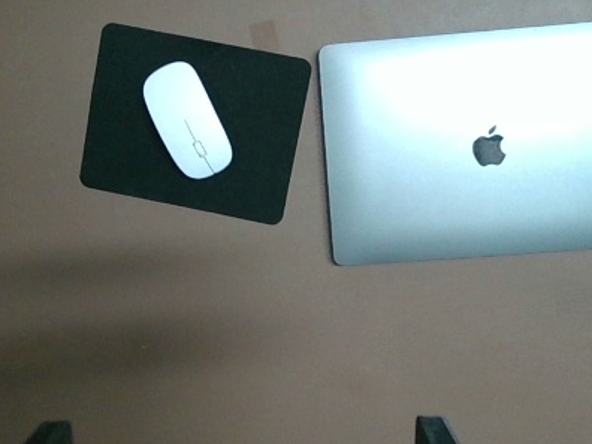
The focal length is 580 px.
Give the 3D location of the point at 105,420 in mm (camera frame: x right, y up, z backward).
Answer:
(-201, -210, -607)

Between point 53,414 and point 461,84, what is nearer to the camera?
point 461,84

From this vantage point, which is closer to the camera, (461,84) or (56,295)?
(461,84)

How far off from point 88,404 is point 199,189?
258 mm

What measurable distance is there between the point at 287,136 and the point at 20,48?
0.28 meters

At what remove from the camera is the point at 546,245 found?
55.7cm

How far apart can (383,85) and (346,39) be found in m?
0.06

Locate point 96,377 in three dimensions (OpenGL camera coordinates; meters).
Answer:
(-0.208, -0.162, -0.601)

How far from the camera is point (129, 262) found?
22.90 inches

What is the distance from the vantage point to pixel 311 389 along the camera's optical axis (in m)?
0.59

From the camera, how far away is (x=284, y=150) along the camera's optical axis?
560mm

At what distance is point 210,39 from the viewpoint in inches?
21.55

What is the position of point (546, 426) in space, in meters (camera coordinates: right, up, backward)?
(0.252, -0.206, -0.588)

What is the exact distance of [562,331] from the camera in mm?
573

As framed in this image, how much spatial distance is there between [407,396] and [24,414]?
0.40 metres

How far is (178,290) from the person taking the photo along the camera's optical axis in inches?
22.98

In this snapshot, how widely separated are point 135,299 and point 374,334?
0.24m

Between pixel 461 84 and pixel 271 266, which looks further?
pixel 271 266

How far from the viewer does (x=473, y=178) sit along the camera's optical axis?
550 mm

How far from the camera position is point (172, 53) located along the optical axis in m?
0.55

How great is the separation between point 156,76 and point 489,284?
1.240 feet
